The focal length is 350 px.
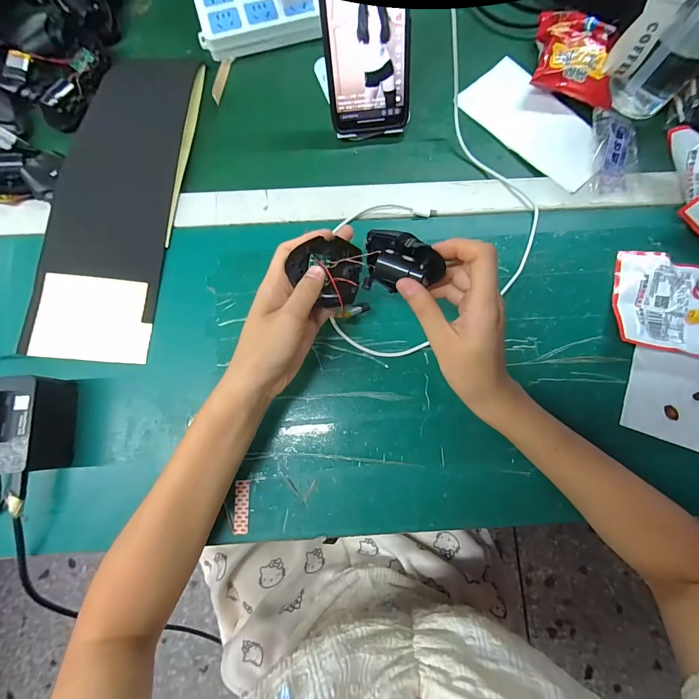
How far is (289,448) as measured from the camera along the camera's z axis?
32.5 centimetres

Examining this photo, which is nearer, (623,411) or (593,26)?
(623,411)

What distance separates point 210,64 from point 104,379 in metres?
0.37

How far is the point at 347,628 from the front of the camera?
249mm

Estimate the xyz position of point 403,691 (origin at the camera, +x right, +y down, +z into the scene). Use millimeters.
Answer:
(32, 200, 200)

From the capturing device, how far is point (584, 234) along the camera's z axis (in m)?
0.35

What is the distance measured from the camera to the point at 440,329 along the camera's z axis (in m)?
0.25

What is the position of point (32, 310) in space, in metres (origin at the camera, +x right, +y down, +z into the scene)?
(-0.295, -0.035, 0.344)

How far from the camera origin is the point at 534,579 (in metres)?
0.90

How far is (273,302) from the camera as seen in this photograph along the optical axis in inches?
10.47

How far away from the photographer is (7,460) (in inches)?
11.28

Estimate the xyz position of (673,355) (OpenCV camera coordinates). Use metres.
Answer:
(0.302, 0.006, 0.314)

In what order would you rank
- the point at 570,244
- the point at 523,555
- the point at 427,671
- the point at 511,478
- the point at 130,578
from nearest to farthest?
the point at 427,671 < the point at 130,578 < the point at 511,478 < the point at 570,244 < the point at 523,555

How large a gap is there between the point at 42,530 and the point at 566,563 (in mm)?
1097

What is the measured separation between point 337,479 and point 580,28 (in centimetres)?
55.6

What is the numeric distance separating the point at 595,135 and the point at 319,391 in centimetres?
40.1

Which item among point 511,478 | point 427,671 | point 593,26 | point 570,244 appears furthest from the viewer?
point 593,26

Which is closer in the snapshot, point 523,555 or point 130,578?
point 130,578

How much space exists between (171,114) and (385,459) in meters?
0.44

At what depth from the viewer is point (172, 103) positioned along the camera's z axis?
0.41 metres

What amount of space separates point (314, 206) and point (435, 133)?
16.3 centimetres

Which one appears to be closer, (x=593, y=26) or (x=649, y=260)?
(x=649, y=260)

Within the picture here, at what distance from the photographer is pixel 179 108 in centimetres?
41.1
